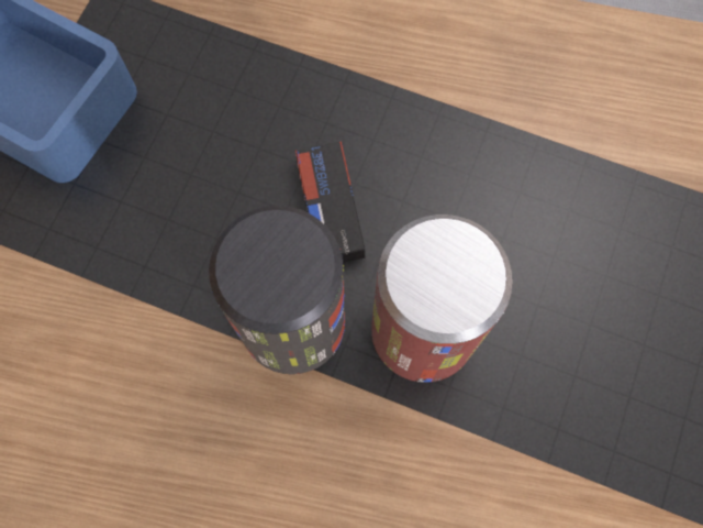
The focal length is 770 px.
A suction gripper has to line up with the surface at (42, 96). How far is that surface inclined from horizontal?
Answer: ~0°
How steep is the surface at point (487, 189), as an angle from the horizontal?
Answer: ~0°
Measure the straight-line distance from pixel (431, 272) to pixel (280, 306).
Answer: ~7.5 centimetres
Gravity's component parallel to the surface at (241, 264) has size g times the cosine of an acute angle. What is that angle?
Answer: ~90°
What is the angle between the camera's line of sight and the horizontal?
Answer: ~72°
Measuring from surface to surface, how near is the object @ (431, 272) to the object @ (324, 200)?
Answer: ~2.8 centimetres
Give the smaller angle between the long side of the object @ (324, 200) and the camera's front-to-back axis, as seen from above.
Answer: ~12°
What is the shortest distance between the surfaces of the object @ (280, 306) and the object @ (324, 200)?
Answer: ~0.8 centimetres
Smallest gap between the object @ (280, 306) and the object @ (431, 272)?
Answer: ~1.7 centimetres
